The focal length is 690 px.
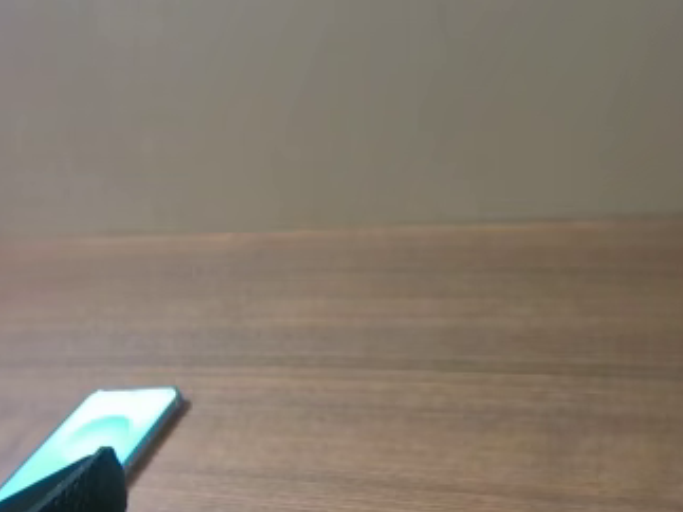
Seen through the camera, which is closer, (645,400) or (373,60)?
(645,400)

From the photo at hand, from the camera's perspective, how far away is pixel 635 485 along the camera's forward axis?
316 mm

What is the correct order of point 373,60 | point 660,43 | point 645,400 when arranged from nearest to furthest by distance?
point 645,400
point 660,43
point 373,60

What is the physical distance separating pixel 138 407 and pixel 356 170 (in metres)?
0.299

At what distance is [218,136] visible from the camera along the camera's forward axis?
689mm

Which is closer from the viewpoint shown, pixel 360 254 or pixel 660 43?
pixel 660 43

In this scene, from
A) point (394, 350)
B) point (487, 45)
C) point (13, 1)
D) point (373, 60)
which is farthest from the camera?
point (13, 1)

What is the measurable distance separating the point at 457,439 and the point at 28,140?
0.591 metres

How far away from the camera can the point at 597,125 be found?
21.95 inches

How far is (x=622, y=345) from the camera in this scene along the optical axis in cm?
41.6

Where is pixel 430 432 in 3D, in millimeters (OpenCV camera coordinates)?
(51, 99, 386)

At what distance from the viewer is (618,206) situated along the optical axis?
584 millimetres

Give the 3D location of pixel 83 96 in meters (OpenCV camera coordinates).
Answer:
(-0.248, -0.158, 0.718)

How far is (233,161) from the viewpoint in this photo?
2.283 feet

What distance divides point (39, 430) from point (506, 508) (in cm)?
30.9

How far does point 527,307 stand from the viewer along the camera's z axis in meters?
0.482

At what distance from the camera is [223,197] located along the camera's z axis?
2.365ft

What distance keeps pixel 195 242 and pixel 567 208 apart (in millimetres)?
371

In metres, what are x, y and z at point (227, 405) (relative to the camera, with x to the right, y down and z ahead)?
(-0.069, 0.094, 0.455)

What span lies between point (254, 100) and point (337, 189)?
0.366 ft

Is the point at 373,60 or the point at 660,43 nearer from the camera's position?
the point at 660,43

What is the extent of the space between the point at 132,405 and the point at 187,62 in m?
0.338

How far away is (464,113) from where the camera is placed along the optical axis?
0.593 meters
